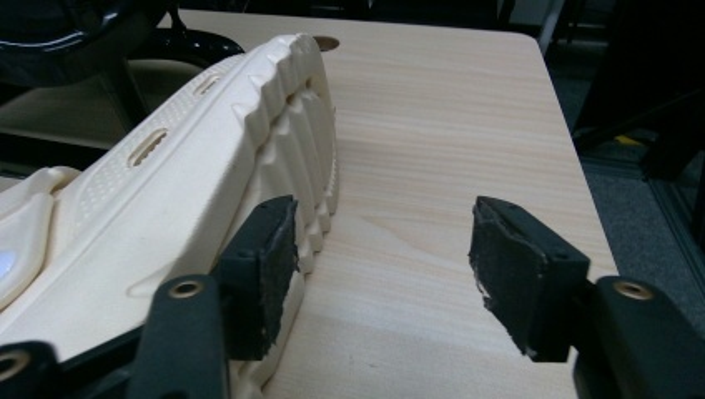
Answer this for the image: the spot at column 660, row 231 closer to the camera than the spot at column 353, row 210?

no

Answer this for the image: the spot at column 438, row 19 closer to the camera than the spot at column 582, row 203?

no

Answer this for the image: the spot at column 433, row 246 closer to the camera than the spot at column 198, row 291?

no

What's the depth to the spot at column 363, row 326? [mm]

About 178mm from the camera.

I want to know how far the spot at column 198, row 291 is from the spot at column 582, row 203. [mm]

Straight line: 250mm.

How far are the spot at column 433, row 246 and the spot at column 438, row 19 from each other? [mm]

Just about 1037mm.

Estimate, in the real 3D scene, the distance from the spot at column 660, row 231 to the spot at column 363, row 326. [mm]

Around 1166mm, point to point.

